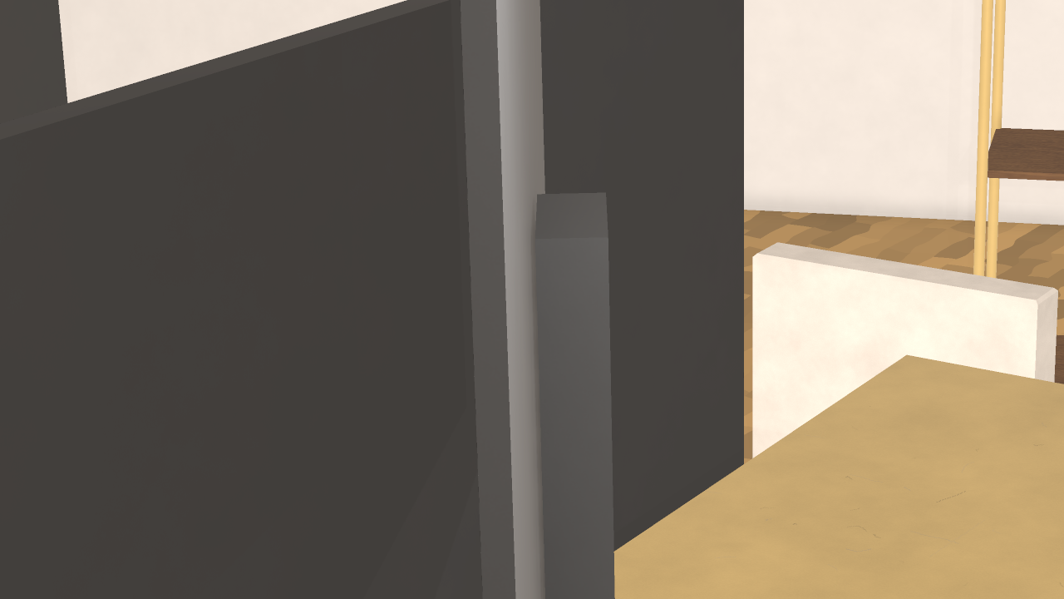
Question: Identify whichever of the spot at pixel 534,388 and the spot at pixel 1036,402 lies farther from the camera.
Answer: The spot at pixel 1036,402

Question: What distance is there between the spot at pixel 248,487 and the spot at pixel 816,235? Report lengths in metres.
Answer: About 2.83 m

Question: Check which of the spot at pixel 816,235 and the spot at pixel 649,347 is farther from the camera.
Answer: The spot at pixel 816,235

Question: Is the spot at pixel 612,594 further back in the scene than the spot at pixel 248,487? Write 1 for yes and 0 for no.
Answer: 0

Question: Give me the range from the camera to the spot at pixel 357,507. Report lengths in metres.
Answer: About 1.27 m

